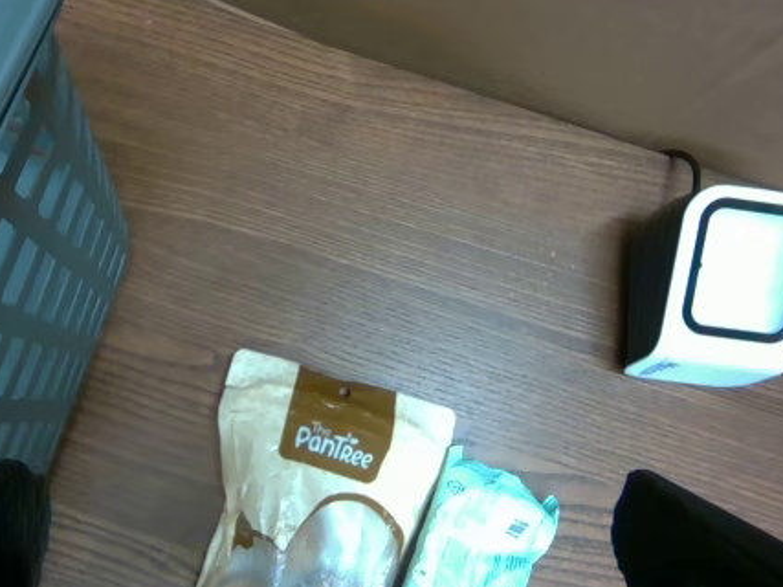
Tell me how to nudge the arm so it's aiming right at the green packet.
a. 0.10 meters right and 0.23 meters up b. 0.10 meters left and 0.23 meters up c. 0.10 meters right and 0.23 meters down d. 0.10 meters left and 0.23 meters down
c
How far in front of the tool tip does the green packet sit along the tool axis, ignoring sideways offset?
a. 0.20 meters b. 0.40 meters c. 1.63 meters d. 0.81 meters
a
